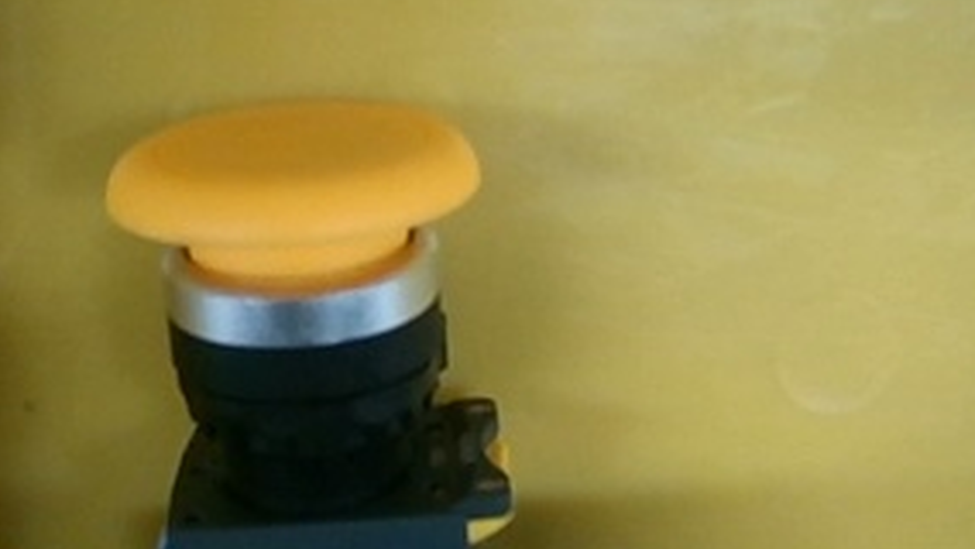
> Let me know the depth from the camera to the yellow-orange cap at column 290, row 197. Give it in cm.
13.4cm
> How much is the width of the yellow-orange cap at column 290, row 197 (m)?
0.037m
